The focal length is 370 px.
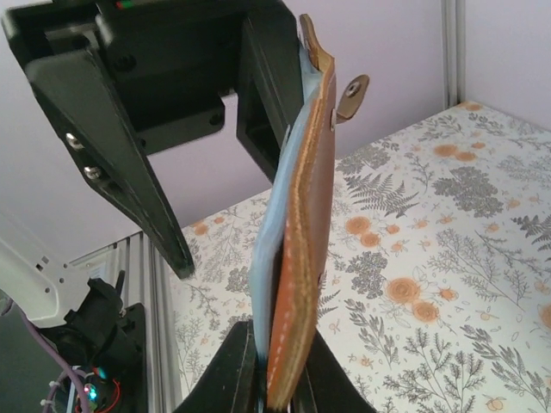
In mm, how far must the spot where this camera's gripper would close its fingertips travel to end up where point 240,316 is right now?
460

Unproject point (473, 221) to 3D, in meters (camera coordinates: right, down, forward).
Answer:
(0.289, 0.022, 0.541)

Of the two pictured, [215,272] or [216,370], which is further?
[215,272]

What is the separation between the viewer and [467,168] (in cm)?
62.9

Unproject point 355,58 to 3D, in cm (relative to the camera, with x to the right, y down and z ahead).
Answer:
(15.2, -28.4, 71.0)

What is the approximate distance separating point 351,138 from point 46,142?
1.938 ft

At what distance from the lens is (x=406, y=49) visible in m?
0.732

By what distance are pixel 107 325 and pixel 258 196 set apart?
386mm

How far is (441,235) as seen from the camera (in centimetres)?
53.8

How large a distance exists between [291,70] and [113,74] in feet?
0.214

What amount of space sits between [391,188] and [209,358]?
0.407 m

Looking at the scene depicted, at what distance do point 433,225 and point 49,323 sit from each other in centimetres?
52.2

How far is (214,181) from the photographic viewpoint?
76.0 centimetres

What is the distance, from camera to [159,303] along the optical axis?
1.990 feet

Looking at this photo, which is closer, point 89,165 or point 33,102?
point 89,165

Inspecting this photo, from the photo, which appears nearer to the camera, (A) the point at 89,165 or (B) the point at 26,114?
(A) the point at 89,165

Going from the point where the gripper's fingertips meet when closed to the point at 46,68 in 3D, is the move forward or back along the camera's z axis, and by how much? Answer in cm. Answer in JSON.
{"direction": "forward", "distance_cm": 1.7}

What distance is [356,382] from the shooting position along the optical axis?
1.359 ft

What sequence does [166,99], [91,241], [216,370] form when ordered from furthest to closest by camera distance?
[91,241] > [166,99] > [216,370]

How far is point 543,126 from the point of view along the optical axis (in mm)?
651

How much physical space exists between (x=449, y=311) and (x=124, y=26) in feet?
1.494

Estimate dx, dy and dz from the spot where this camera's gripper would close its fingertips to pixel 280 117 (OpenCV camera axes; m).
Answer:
(0.001, -0.066, 0.035)

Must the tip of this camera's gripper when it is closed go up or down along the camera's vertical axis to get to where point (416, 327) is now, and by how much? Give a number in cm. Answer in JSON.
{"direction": "down", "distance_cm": 11.1}

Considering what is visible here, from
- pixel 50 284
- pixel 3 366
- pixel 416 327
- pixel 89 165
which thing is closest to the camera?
pixel 89 165

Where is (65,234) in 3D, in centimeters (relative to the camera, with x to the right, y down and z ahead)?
(-42.1, 5.6, 73.1)

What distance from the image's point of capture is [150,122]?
164 millimetres

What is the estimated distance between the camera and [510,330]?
0.408 metres
